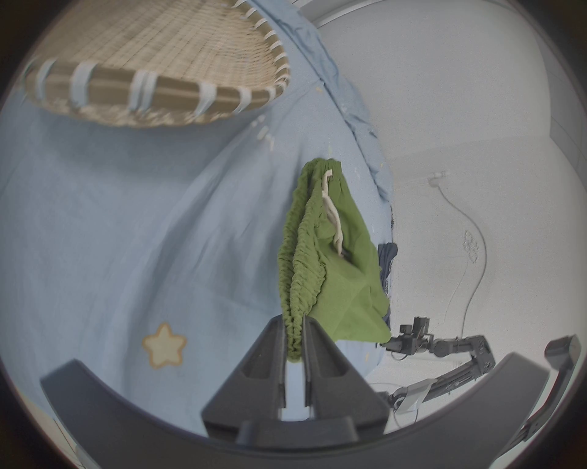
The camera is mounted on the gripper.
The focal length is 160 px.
[request] How far does the spot at [198, 111] sit from the spot at [428, 227]? Measure in centimetres. Tell me briefly.
[reply] ~131.6 cm
[request] Need to know the nearer one: the spot at [271, 152] or the spot at [382, 126]. Tell me briefly.
[reply] That would be the spot at [271, 152].
[request] The spot at [198, 111] and the spot at [402, 107]: which is further from the camera? Tell me briefly.
[reply] The spot at [402, 107].
[request] Would you say the spot at [428, 227] sits under 200 cm away from the camera?
[reply] yes
[request] Give me the depth of the spot at [430, 167]. Measure in centimetres. Tell me briefly.
[reply] The camera is 116.5 cm from the spot at [430, 167].
[request] Does the spot at [427, 270] sit beyond the 40 cm mark from the camera?
[reply] yes
[request] Tell me the distance between the spot at [430, 167] and the spot at [382, 126]. Measure in centimetres. Tell me briefly.
[reply] Approximately 62.5 cm.
[request] what is distance between the spot at [427, 270] and the spot at [271, 152]
Measure in centimetres. Tell me briefly.
[reply] Straight line: 110.5 cm.
